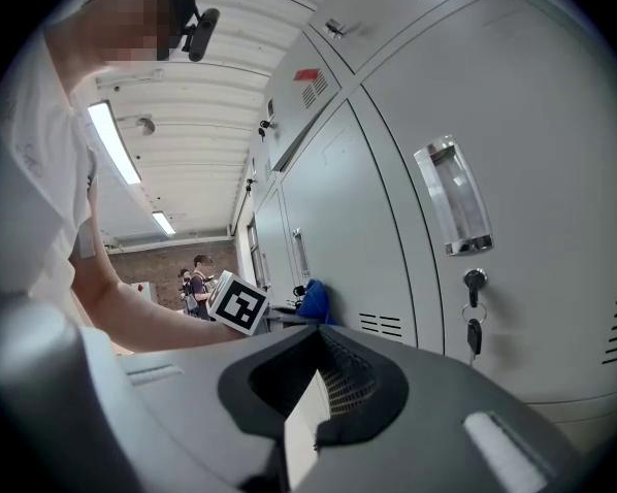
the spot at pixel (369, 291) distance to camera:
194 mm
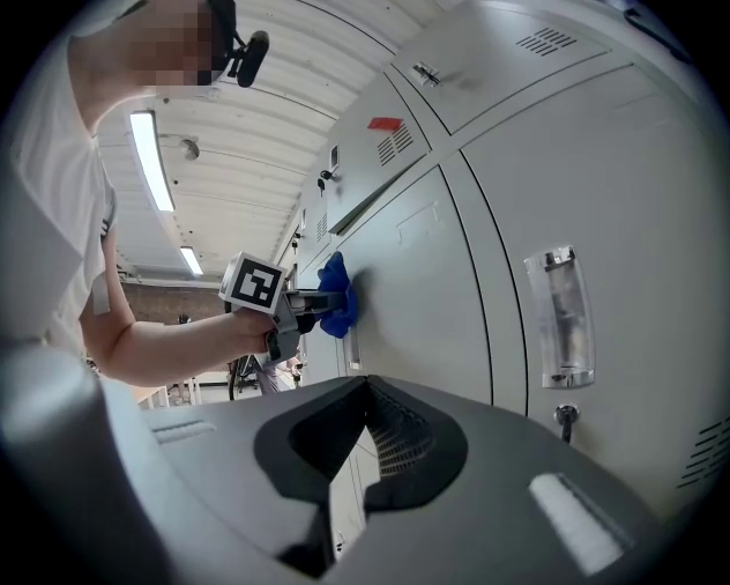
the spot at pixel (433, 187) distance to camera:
185 mm
